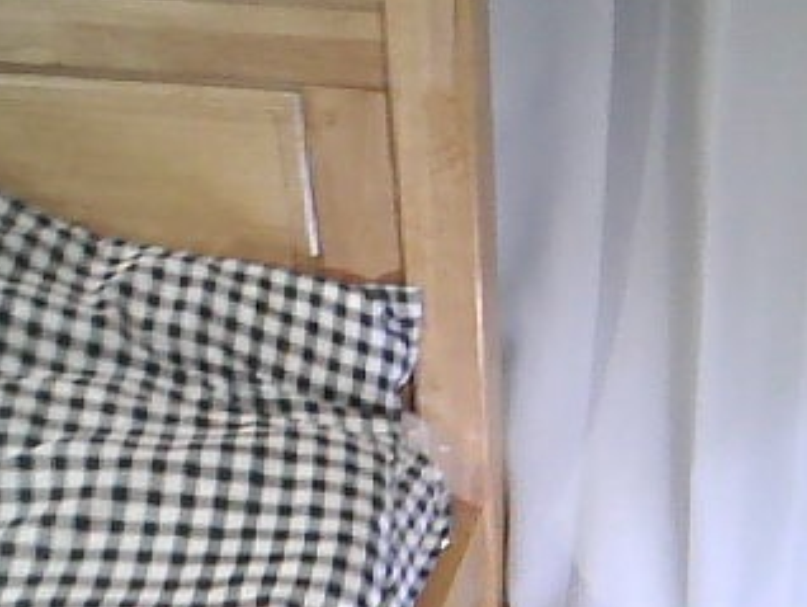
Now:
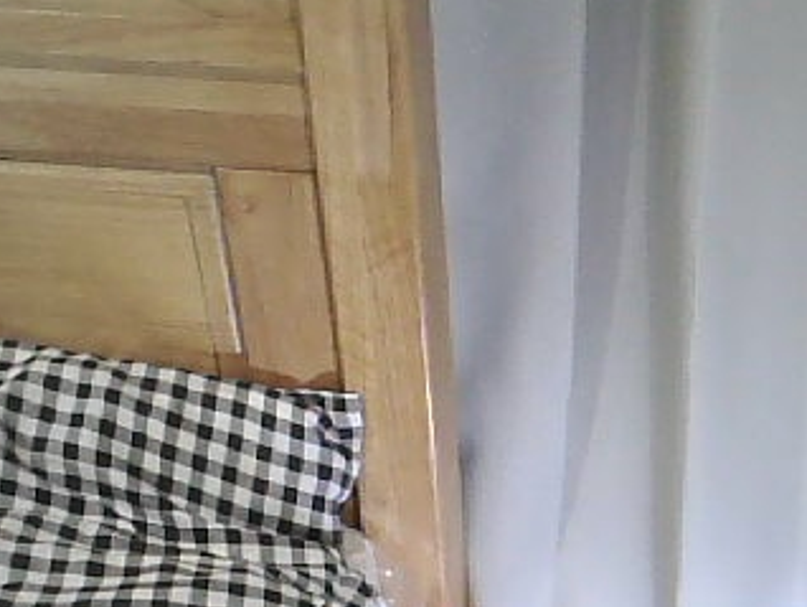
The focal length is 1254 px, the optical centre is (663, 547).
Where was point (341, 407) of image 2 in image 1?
[403, 300]
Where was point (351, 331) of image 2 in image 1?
[413, 230]
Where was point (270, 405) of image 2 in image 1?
[342, 296]
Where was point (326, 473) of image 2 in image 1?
[389, 357]
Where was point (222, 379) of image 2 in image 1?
[301, 274]
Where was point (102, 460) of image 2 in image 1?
[201, 340]
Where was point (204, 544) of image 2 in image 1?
[287, 412]
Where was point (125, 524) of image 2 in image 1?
[221, 394]
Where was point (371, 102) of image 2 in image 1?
[437, 27]
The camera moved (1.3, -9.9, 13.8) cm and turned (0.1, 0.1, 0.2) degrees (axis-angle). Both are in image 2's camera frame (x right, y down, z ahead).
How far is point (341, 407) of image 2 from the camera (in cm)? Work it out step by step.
Same point in image 1: (403, 300)
Lens distortion: small
With the camera's turn undone = (403, 300) rotated by (-0.1, -0.1, -0.2) degrees = (400, 303)
Shift in y = 303 − 407 = -104 px
Pixels from centre = 303 − 547 = -244 px
Depth = (focal length × move down − pixels from centre × move ahead) ÷ shift = (1254 × (-9.9) − (-244) × 13.8) ÷ (-104) = (-12414.6 − (-3367.2)) ÷ (-104) = -9047.4 ÷ (-104) = 87.0 cm
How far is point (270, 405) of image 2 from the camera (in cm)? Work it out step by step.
Same point in image 1: (342, 296)
Lens distortion: small
With the camera's turn undone = (342, 296) rotated by (-0.1, -0.1, -0.2) degrees = (339, 299)
Shift in y = 299 − 405 = -106 px
Pixels from centre = 299 − 547 = -248 px
Depth = (focal length × move down − pixels from centre × move ahead) ÷ shift = (1254 × (-9.9) − (-248) × 13.8) ÷ (-106) = (-12414.6 − (-3422.4)) ÷ (-106) = -8992.2 ÷ (-106) = 84.8 cm
